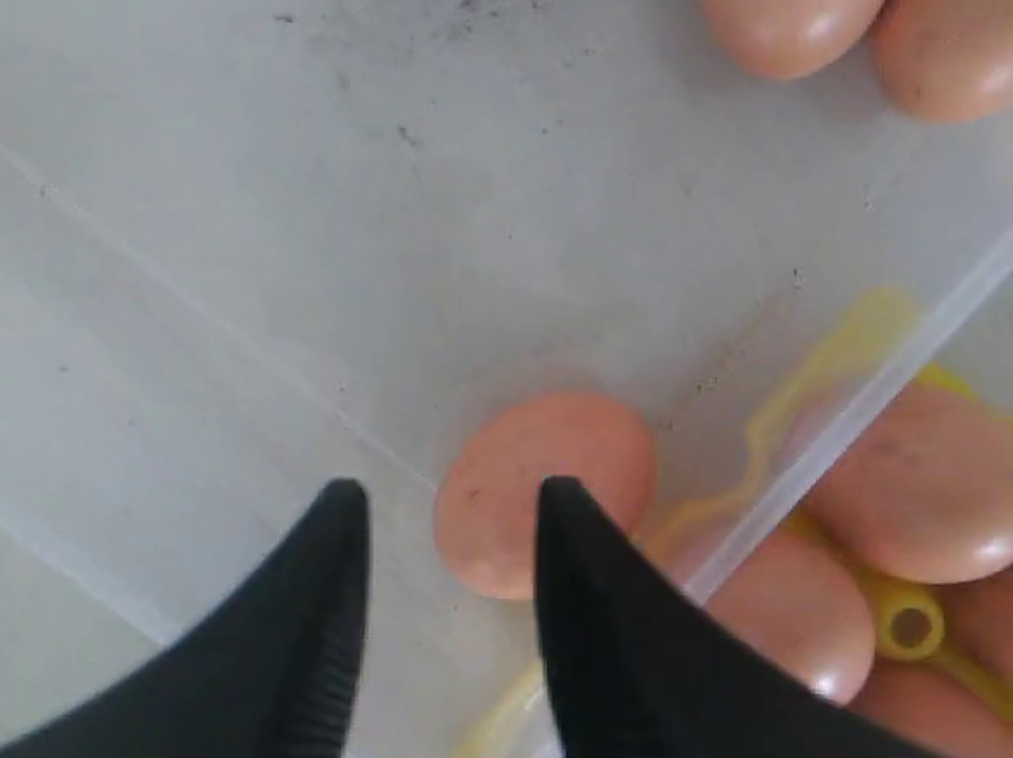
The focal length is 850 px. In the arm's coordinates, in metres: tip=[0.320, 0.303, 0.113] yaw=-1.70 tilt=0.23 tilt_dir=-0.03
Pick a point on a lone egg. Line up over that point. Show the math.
Lone egg: at (591, 445)
Spot straight below the gripper: (456, 379)
Error right in the image ~ 0.032 m
Error up in the image ~ -0.009 m
Image right, in the arm's axes = (cos(yaw), sin(yaw)) = (cos(-1.70), sin(-1.70)) = (-0.129, -0.992)
Image up, in the arm's axes = (-sin(yaw), cos(yaw)) = (0.992, -0.129)
Move = error right * image right + error up * image up = 0.032 * (-0.129, -0.992) + (-0.009) * (0.992, -0.129) = (-0.013, -0.031) m
New position = tip + move = (0.320, 0.303) + (-0.013, -0.031) = (0.307, 0.272) m
Distance to move = sqrt((-0.013)**2 + (-0.031)**2) = 0.034 m
Lined up already (within 0.02 m)? 0.034 >= 0.02, so no
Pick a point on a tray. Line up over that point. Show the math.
Tray: at (911, 618)
Spot straight below the gripper: (456, 379)
Error right in the image ~ 0.101 m
Error up in the image ~ -0.042 m
Image right, in the arm's axes = (cos(yaw), sin(yaw)) = (cos(-1.70), sin(-1.70)) = (-0.129, -0.992)
Image up, in the arm's axes = (-sin(yaw), cos(yaw)) = (0.992, -0.129)
Move = error right * image right + error up * image up = 0.101 * (-0.129, -0.992) + (-0.042) * (0.992, -0.129) = (-0.055, -0.095) m
New position = tip + move = (0.320, 0.303) + (-0.055, -0.095) = (0.265, 0.208) m
Distance to move = sqrt((-0.055)**2 + (-0.095)**2) = 0.110 m
Lined up already (within 0.02 m)? 0.110 >= 0.02, so no
